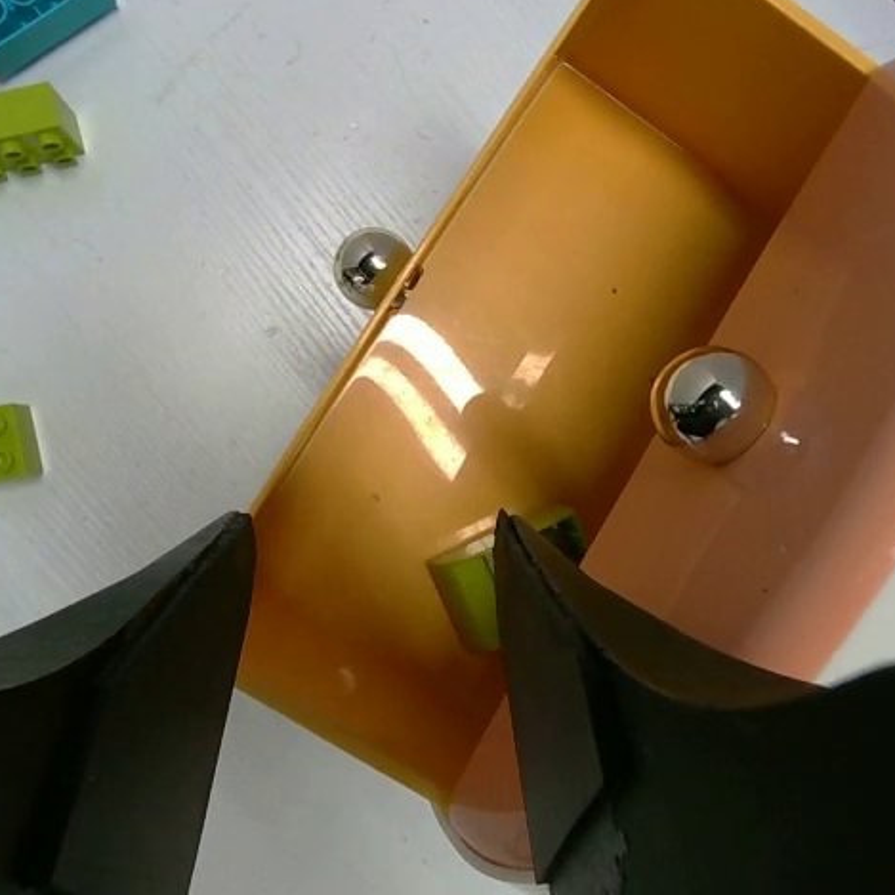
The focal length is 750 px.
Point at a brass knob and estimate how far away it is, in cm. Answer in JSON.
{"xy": [712, 397], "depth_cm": 14.1}
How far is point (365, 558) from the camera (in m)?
0.25
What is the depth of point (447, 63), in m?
0.35
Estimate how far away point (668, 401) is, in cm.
14.6
